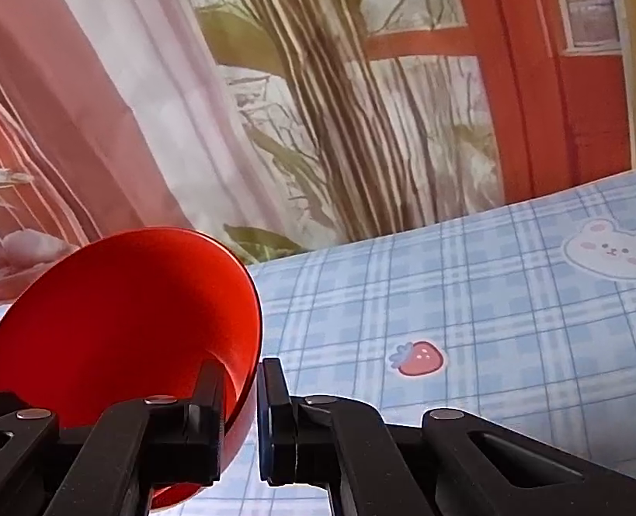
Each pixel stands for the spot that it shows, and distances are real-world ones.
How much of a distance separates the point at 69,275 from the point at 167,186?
329 millimetres

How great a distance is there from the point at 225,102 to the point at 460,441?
1.308 feet

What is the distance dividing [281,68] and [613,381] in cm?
30.8

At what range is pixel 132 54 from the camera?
1.384ft

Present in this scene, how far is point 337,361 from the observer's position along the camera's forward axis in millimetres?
336

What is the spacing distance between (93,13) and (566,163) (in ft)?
1.239

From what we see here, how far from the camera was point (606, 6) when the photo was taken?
0.327 meters

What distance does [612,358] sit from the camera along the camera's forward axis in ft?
0.876

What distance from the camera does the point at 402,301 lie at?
35.4 centimetres

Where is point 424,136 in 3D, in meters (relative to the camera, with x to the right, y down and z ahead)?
(0.081, -0.090, 0.424)

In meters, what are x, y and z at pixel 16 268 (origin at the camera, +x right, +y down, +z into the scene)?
(-0.351, 0.015, 0.615)

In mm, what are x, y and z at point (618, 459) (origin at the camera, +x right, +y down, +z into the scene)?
(139, 91, 227)

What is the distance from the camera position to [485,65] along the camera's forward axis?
0.373m

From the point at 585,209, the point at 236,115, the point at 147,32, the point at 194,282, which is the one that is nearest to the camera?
the point at 194,282

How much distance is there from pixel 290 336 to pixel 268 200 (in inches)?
6.79

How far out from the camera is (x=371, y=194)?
1.573 feet

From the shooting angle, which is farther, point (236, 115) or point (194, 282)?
point (236, 115)

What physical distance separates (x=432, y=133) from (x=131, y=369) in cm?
29.7

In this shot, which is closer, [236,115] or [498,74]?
[498,74]

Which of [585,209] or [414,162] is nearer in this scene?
[585,209]

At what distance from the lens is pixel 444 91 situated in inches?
15.51

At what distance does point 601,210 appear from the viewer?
353mm

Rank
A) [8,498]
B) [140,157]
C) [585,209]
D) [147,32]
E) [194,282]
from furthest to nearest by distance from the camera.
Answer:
[140,157] > [147,32] > [585,209] > [194,282] > [8,498]
